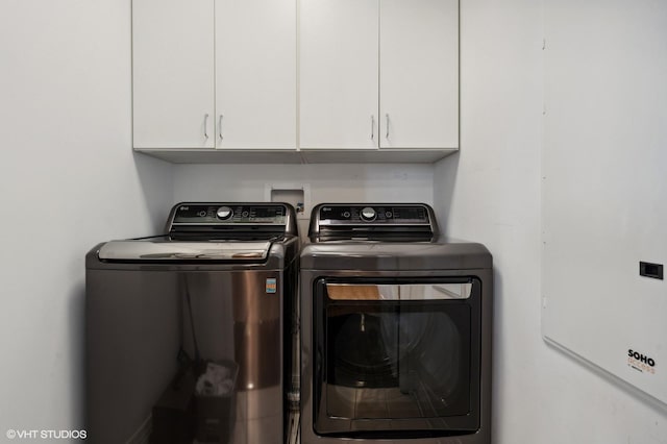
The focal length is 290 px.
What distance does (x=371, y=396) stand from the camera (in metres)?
0.98

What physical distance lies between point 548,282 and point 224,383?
0.98 metres

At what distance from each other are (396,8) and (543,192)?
992 mm

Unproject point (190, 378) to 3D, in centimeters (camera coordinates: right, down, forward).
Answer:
(-46, 50, 92)

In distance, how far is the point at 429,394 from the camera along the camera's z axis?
98 centimetres

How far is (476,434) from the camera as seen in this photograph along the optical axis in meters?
0.97

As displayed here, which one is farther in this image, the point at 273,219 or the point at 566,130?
the point at 273,219

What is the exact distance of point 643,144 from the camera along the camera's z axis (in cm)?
50

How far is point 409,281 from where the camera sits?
3.14ft

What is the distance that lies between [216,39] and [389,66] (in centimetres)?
74

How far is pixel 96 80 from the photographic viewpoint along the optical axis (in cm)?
103

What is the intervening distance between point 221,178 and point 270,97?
1.88 ft

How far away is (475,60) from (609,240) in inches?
33.7

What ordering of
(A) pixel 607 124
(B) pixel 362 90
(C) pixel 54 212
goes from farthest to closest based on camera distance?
1. (B) pixel 362 90
2. (C) pixel 54 212
3. (A) pixel 607 124

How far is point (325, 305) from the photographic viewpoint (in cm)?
96

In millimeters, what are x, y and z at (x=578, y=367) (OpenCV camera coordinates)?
(558, 330, 657)

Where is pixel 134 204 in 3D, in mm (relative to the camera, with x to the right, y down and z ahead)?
(-861, -75, 1255)

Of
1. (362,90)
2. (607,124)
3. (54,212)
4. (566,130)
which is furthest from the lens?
(362,90)

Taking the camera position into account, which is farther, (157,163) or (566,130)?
(157,163)

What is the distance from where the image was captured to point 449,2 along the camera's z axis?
123cm

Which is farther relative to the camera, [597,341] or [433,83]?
[433,83]

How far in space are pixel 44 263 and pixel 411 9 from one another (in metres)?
1.60

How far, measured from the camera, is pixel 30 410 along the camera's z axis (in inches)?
31.7
